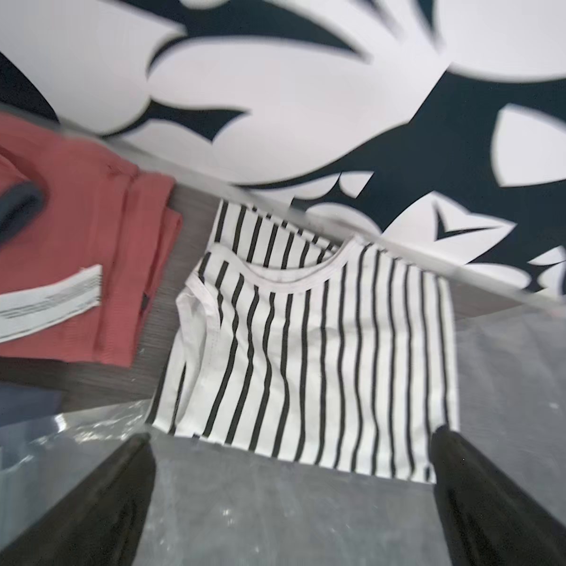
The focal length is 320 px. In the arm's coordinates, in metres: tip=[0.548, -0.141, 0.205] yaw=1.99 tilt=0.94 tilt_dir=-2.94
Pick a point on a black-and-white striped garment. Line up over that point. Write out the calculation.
Black-and-white striped garment: at (313, 362)
Where the gripper would land: (222, 445)
Offset right in the image ≈ 0.077 m
Offset up in the image ≈ 0.061 m
Image right, in the arm's axes = (cos(yaw), sin(yaw)) = (cos(1.99), sin(1.99)) = (-0.407, 0.913)
Image up, in the arm's axes = (-sin(yaw), cos(yaw)) = (-0.913, -0.407)
Move = offset right * image right + offset up * image up = 0.077 * (-0.407, 0.913) + 0.061 * (-0.913, -0.407) = (-0.087, 0.045) m
Goal = tip + move = (0.548, -0.141) + (-0.087, 0.045) = (0.461, -0.096) m
Length of the move = sqrt((-0.087)^2 + 0.045^2) = 0.098 m
Lined up already (within 0.02 m)? 0.098 >= 0.02, so no
